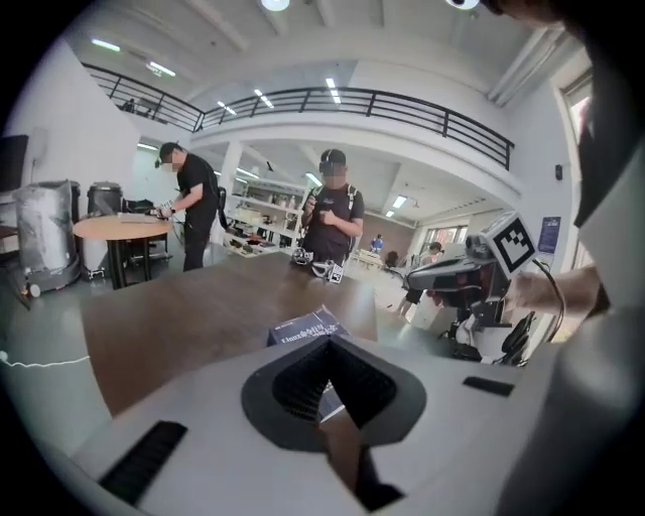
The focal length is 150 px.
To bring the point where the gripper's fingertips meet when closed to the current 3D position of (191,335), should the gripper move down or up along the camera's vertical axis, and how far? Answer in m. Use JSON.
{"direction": "down", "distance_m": 0.135}

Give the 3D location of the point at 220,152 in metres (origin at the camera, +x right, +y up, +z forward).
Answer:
(-3.448, 3.552, 3.808)

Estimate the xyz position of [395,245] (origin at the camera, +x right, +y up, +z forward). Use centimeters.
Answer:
(232.1, 49.8, 475.9)

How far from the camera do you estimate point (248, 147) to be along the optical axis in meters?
3.173

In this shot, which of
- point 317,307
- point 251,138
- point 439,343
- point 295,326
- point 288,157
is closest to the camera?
point 295,326

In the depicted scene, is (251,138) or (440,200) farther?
(440,200)

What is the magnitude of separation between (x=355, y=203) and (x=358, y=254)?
370.4 centimetres

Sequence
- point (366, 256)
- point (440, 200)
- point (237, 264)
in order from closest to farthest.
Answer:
point (237, 264) → point (440, 200) → point (366, 256)

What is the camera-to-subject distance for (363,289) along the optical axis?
965 mm

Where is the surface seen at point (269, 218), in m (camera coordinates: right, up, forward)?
(-1.224, 0.934, 3.187)

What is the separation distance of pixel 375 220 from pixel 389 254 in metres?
1.235

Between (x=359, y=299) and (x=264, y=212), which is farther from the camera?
(x=264, y=212)

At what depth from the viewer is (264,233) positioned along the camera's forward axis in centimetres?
405.8

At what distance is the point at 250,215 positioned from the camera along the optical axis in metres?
2.847

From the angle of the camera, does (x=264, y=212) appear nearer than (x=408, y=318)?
No

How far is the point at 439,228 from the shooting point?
4.034 meters

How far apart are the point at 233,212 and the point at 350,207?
10.051 ft

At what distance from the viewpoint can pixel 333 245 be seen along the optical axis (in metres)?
1.138

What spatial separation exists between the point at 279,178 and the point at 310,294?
5.153 metres

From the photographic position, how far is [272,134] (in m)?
2.215

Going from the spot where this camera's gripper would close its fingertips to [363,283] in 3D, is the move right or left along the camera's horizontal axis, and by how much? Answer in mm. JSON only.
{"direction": "right", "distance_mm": 270}

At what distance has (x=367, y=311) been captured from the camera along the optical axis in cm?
69.5

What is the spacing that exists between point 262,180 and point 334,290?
2.668 metres

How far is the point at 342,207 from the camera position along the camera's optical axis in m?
1.093

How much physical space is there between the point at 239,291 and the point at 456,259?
2.155ft

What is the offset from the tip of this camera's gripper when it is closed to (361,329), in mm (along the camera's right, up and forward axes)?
(131, -211, 440)

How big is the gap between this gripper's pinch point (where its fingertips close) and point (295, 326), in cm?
33.3
